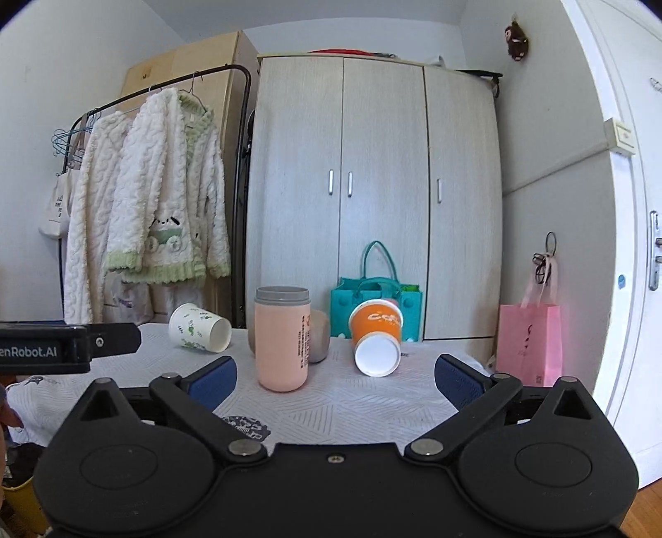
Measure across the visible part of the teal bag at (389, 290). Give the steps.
Physical size ≈ 27.5 cm
Opposite edges: (335, 287), (421, 292)
Size in the image = √((421 − 335)² + (292 − 287)²) = 86 px
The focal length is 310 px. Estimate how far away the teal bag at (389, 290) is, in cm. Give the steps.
Distance from the camera = focal length × physical size ÷ size in the image = 310 × 27.5 ÷ 86 = 99.1 cm
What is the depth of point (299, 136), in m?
1.079
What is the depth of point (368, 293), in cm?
95.1
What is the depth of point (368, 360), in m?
0.386
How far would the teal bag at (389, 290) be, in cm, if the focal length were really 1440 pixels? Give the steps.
Distance from the camera = focal length × physical size ÷ size in the image = 1440 × 27.5 ÷ 86 = 460.5 cm
